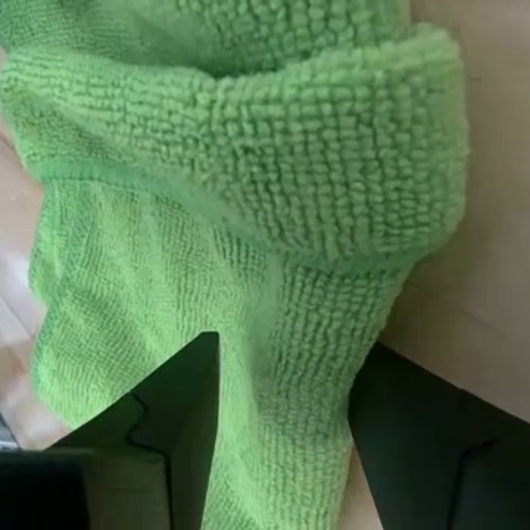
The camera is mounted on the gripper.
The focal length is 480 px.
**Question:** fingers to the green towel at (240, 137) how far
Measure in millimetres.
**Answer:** About 52 millimetres.

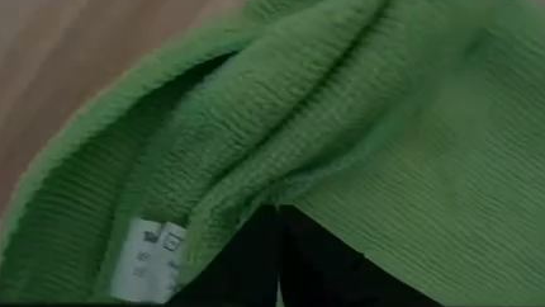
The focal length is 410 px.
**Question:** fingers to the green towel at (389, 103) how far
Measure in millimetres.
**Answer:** About 44 millimetres.

